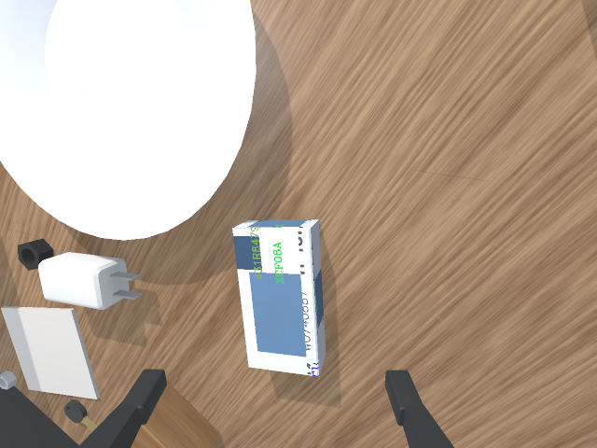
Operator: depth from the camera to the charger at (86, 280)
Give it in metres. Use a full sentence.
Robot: Seen from the camera, the charger at (86, 280) lies at a depth of 0.181 m.
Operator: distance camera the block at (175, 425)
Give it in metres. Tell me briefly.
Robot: The depth of the block at (175, 425) is 0.199 m.
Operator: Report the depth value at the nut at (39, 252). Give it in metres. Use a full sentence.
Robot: Along the camera's viewing axis, the nut at (39, 252) is 0.208 m out.
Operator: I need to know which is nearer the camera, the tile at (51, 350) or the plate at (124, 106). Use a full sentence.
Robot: Measured from the camera, the closer of the tile at (51, 350) and the plate at (124, 106) is the plate.
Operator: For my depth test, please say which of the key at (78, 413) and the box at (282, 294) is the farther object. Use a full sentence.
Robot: Looking at the key at (78, 413) and the box at (282, 294), the one further back is the key.
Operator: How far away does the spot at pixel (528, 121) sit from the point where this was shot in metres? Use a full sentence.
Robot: The camera sees the spot at pixel (528, 121) at a depth of 0.125 m.
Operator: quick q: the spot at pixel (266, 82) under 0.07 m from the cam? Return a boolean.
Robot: false
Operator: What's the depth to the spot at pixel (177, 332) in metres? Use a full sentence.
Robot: From the lens, the spot at pixel (177, 332) is about 0.203 m away.
